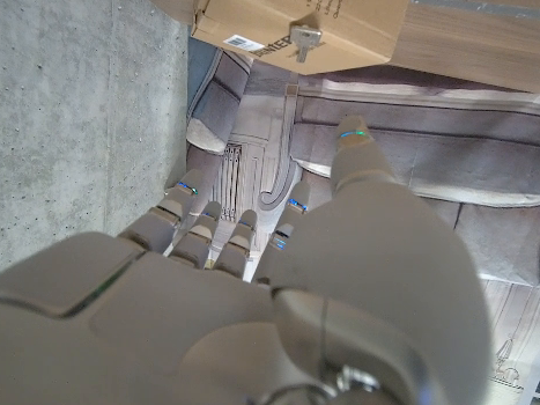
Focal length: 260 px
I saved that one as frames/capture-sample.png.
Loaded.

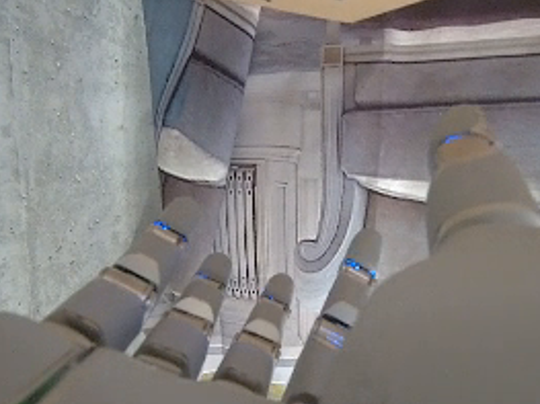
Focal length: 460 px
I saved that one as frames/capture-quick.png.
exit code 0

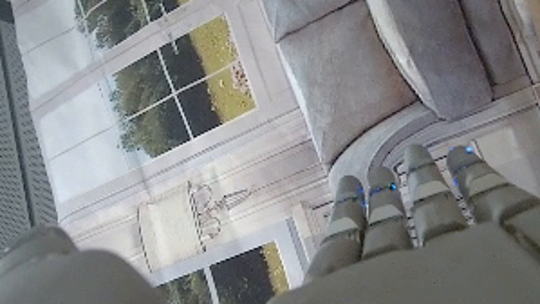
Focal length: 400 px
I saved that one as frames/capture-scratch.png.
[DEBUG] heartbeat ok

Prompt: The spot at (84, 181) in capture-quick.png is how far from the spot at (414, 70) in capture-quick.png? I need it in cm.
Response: 43.0 centimetres

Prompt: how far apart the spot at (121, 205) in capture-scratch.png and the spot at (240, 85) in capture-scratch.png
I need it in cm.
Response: 30.0 centimetres

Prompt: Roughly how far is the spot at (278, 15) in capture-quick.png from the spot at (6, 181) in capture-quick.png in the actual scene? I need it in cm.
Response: 35.5 centimetres

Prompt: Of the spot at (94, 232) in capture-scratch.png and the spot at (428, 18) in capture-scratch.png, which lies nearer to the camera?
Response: the spot at (428, 18) in capture-scratch.png

